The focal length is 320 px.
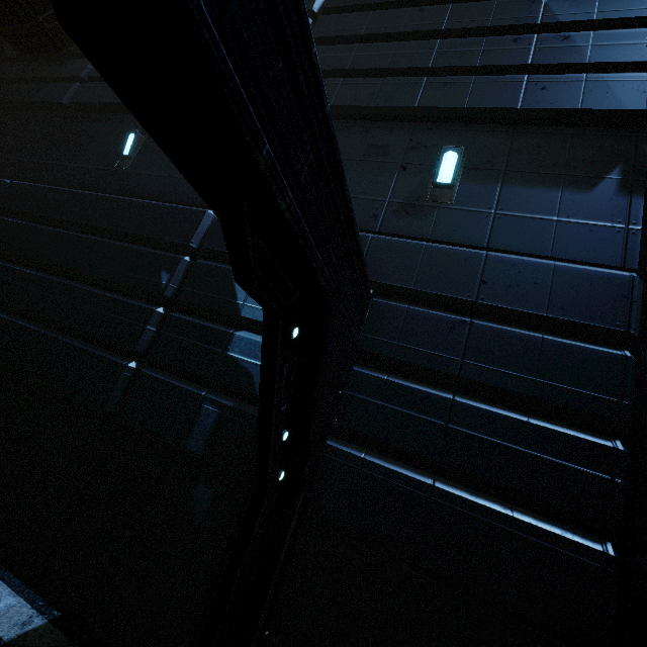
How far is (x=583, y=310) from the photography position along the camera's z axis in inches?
141

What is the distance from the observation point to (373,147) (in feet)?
17.9

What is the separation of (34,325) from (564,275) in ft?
26.7

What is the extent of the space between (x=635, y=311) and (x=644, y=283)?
81cm

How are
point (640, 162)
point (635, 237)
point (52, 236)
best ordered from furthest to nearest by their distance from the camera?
point (52, 236)
point (640, 162)
point (635, 237)

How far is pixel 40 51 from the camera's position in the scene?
30.6 ft

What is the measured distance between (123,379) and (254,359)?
2.10 meters

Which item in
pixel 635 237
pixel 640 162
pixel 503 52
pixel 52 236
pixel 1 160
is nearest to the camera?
pixel 635 237

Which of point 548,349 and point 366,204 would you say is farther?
point 366,204

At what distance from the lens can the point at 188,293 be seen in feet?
16.5

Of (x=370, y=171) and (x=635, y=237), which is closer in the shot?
(x=635, y=237)

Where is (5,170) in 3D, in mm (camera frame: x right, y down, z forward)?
(-7962, -3836, 8102)

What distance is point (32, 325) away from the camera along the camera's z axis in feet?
18.7

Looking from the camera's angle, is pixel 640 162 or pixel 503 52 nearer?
pixel 640 162

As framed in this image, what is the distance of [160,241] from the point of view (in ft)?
18.5

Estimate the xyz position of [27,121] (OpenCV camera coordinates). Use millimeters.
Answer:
(-7969, -5436, 8719)

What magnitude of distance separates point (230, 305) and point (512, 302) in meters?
3.70

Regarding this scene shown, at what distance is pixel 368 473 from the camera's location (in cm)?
354

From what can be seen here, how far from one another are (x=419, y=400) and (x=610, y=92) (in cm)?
505

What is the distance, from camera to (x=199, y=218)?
5.54 metres

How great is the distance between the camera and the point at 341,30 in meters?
6.43

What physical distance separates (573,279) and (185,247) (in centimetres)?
554

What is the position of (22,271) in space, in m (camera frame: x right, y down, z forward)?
(-5.77, -1.00, 6.20)
